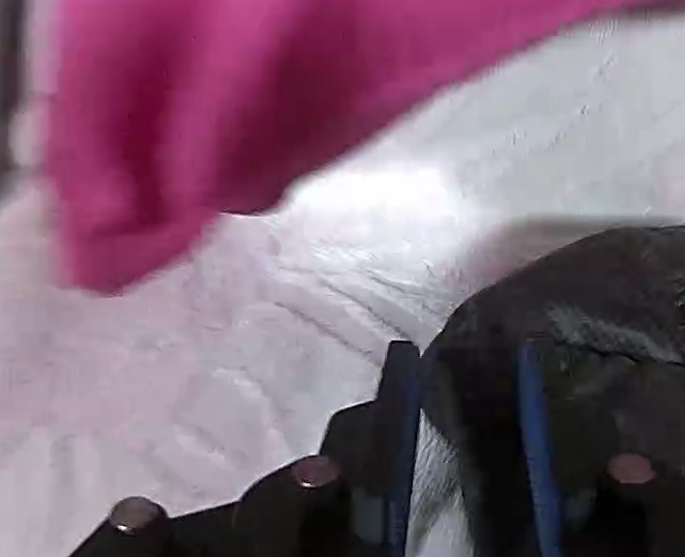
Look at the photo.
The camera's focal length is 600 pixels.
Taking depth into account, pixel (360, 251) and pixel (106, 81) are one hundred twenty millimetres apart.
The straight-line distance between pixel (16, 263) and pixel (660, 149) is two hundred thirty-two millimetres.
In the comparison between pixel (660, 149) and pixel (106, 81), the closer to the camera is pixel (106, 81).
